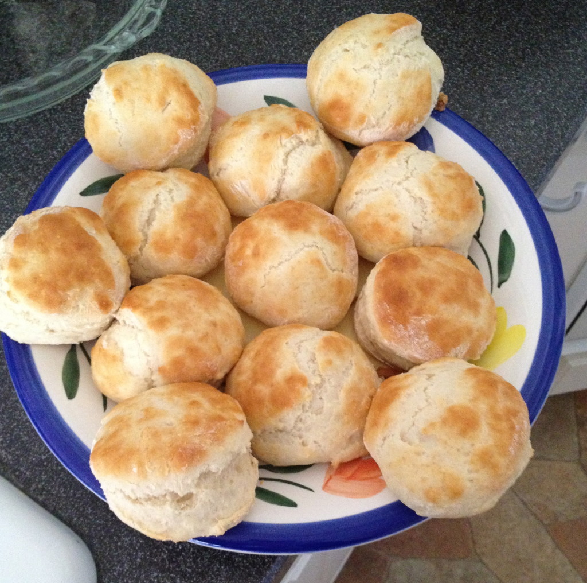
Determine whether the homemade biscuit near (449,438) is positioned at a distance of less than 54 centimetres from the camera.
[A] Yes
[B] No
[A]

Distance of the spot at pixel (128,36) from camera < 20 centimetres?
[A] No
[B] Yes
[A]

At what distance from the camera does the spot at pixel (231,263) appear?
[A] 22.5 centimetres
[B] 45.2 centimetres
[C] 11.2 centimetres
[B]

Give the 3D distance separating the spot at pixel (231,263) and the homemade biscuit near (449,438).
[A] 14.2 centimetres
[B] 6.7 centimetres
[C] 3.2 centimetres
[A]

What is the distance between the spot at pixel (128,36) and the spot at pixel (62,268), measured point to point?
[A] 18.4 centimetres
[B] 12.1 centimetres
[A]

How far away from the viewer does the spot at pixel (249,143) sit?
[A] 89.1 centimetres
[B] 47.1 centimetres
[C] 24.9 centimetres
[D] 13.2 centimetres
[B]

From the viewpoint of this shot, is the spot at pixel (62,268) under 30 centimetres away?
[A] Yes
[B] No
[B]

